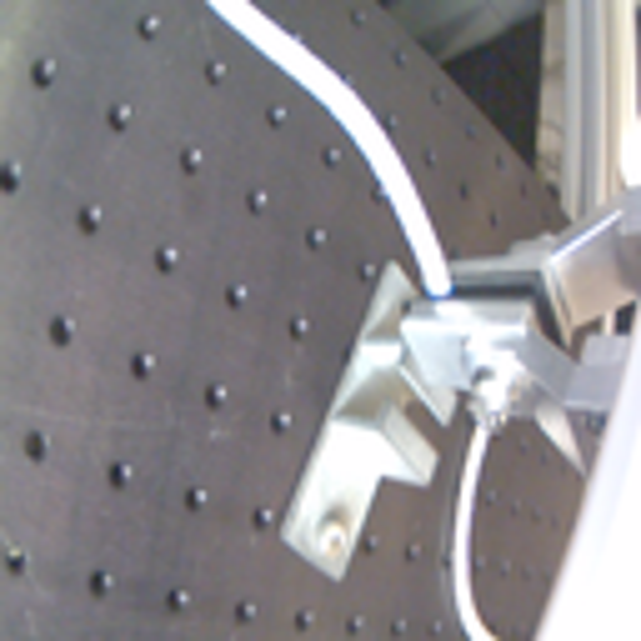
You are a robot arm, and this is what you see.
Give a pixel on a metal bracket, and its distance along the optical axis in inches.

(363, 438), 6.8 inches

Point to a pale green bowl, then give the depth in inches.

No pale green bowl in this image

